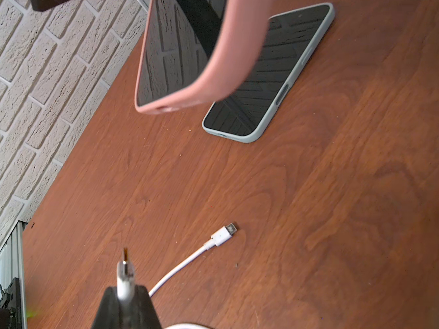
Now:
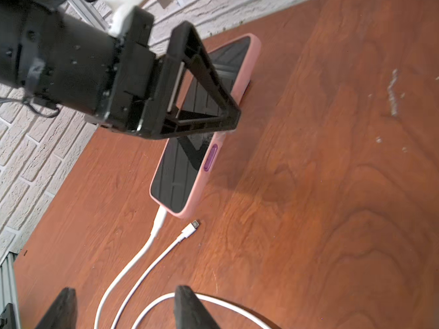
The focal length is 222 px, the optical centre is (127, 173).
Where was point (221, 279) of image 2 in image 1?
[267, 327]
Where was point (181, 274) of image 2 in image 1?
[206, 301]
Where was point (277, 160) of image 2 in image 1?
[381, 153]
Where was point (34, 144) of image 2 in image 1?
[38, 106]
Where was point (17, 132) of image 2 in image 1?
[19, 92]
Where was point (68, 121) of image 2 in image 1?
[76, 79]
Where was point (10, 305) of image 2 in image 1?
[16, 279]
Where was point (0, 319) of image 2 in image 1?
[6, 294]
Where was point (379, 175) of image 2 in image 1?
out of view
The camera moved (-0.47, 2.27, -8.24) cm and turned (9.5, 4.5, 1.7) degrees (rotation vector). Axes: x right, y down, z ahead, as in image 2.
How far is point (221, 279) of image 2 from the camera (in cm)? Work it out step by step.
Same point in image 1: (267, 327)
Lens distortion: small, but non-square pixels can throw off triangulation
Estimated depth: about 23.0 cm
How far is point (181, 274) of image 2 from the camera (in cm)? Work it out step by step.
Same point in image 1: (206, 301)
Lens distortion: small, but non-square pixels can throw off triangulation
Estimated depth: about 26.4 cm
